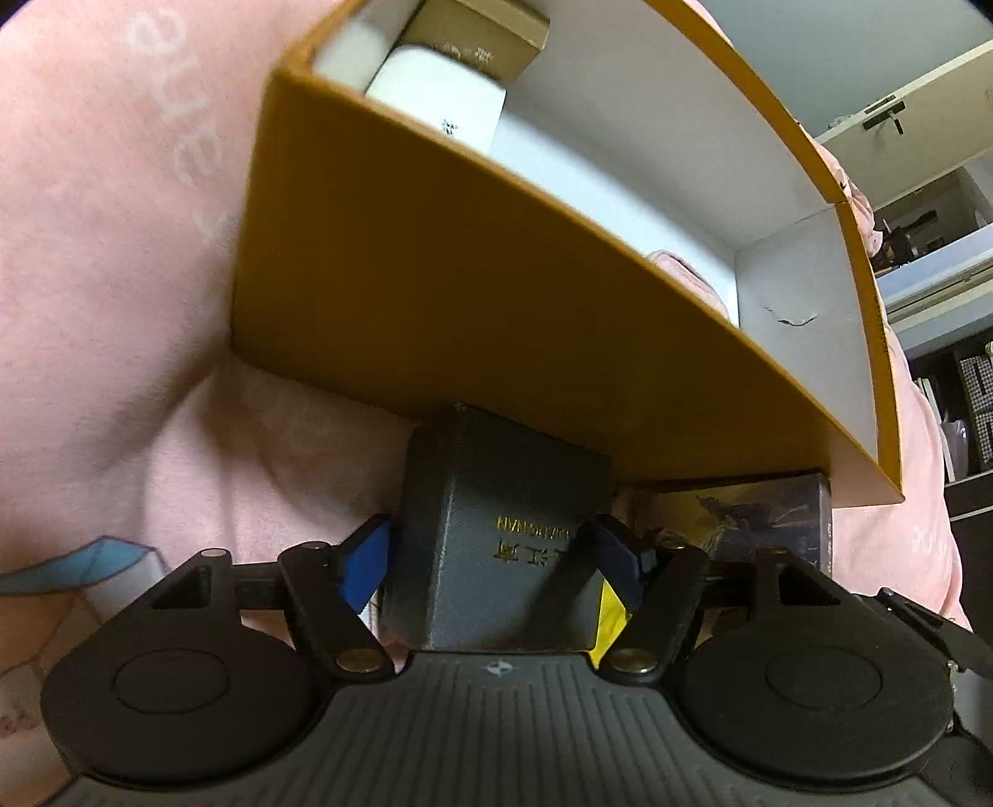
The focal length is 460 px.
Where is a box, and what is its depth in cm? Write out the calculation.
Position in the image: (498, 497)
Edges: (398, 520), (572, 542)
Apparent size = sqrt((572 - 398)^2 + (542 - 520)^2) = 175 px
Actual size: about 5.5 cm
Distance from the camera = focal length * actual size / apparent size = 460 * 5.5 / 175 = 14.5 cm
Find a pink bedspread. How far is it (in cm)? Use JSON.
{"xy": [136, 432], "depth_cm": 7.8}
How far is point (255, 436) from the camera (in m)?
0.128
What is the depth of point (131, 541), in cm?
7.8
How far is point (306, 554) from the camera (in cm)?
9.4
